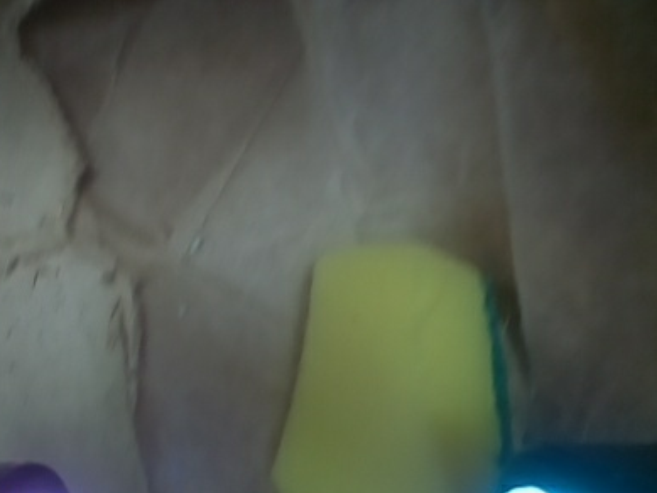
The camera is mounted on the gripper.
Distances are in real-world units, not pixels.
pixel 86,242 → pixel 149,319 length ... 0.020 metres
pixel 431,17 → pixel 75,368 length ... 0.096 metres
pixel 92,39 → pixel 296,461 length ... 0.089 metres
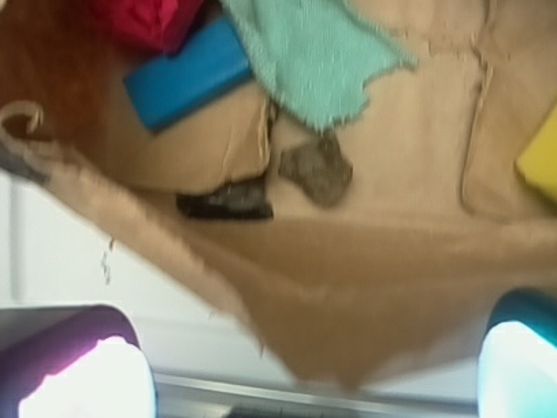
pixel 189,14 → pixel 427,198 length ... 0.150 metres
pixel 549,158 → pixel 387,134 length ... 0.078 metres
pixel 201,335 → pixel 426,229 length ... 0.139 metres
